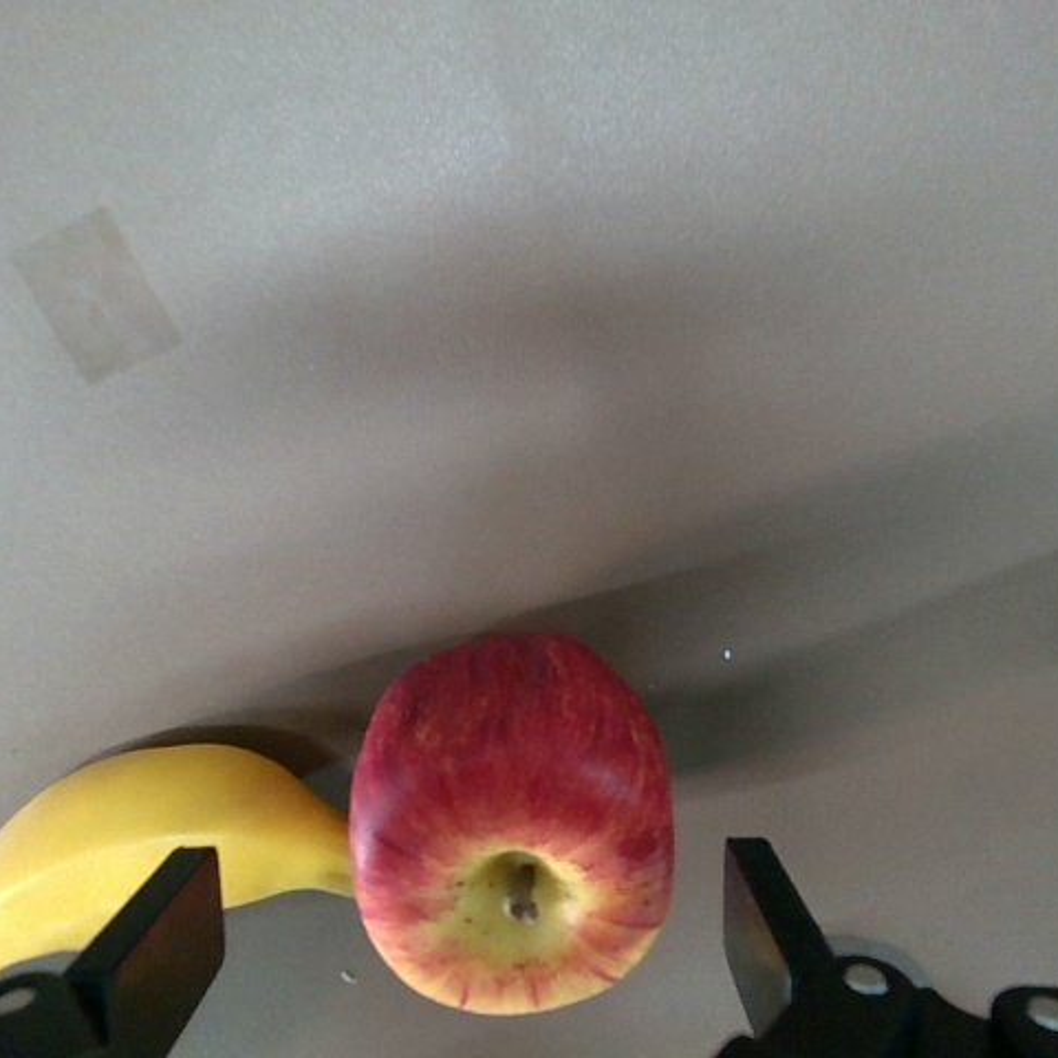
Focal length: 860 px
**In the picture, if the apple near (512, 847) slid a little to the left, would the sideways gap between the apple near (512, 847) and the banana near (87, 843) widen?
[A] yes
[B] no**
[B]

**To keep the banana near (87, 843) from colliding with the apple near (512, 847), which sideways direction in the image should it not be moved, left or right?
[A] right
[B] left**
[A]

